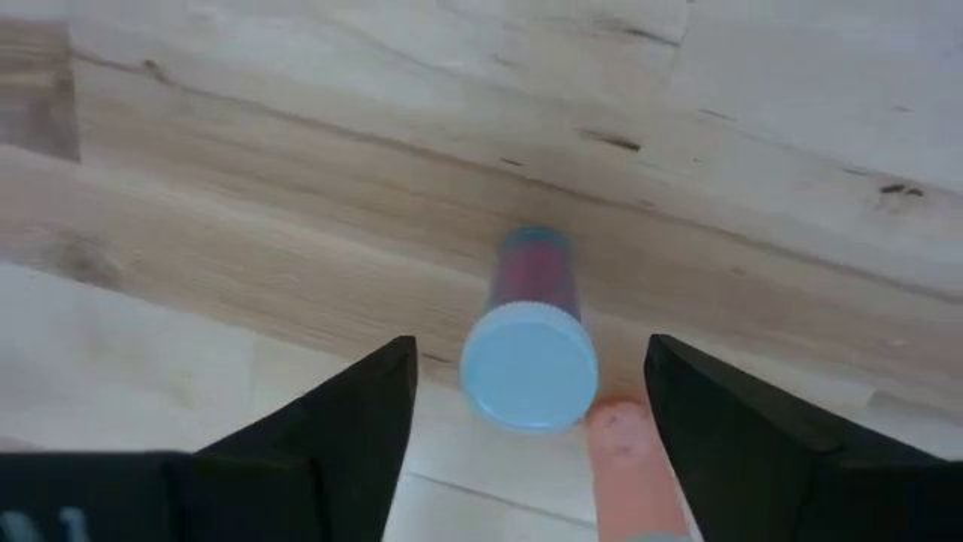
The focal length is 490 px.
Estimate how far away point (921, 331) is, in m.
0.149
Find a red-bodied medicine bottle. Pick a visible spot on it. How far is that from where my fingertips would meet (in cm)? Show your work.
Where the fingertips would meet: pixel (524, 355), depth ≈ 10.9 cm
Red-bodied medicine bottle: pixel (528, 334), depth ≈ 9.6 cm
Ahead = object depth - fingertip depth = 9.6 - 10.9 = -1.3 cm
Right of the fingertips ≈ 0.0 cm
Down from the fingertips ≈ -0.6 cm
Total distance = √(ahead² + right² + down²) = √((-1.3)² + 0.0² + (-0.6)²) = 1.4 cm
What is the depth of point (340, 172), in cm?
15.4
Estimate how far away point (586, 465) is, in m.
0.188
